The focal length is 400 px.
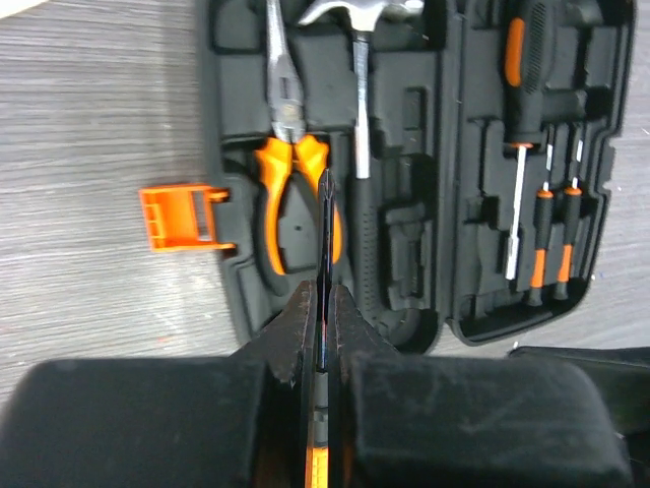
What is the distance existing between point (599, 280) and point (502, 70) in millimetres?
252

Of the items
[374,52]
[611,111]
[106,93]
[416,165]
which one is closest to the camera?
[106,93]

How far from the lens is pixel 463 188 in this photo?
267 mm

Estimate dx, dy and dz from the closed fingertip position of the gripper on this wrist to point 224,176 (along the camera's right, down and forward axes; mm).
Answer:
(-49, -52, 53)

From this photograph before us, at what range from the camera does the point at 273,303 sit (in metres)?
0.245

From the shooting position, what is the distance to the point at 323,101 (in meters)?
0.217

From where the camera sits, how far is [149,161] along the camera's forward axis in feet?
0.720

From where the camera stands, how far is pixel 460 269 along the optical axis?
30.3 centimetres

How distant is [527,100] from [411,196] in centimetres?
9.9

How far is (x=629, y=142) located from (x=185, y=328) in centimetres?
40.2

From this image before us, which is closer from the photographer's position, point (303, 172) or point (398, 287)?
point (303, 172)

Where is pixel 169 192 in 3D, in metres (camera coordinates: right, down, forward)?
(-0.087, -0.030, 0.222)

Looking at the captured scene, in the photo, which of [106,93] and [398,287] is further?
[398,287]

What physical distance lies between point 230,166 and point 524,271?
0.245m

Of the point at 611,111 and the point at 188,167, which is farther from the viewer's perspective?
the point at 611,111

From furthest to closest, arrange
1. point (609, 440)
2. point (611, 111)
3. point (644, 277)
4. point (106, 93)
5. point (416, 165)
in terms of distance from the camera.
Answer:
1. point (644, 277)
2. point (611, 111)
3. point (416, 165)
4. point (106, 93)
5. point (609, 440)

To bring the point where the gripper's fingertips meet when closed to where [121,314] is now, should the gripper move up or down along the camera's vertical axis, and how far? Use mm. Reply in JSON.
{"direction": "down", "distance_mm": 25}

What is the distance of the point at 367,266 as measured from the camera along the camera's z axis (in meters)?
0.265

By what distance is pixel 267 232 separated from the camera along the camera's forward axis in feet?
0.737

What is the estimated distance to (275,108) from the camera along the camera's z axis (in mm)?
212

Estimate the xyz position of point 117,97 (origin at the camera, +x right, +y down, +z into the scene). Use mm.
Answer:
(-108, -77, 205)

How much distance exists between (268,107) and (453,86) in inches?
4.48

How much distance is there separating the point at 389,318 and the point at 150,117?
0.695 ft

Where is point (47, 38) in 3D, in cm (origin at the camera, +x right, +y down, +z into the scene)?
(-13.3, -9.9, 18.8)

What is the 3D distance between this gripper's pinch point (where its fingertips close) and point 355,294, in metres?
0.123

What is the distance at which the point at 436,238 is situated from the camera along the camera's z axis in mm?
268

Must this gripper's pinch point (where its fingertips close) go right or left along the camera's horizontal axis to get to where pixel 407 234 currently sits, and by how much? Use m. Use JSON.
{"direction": "right", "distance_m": 0.058}
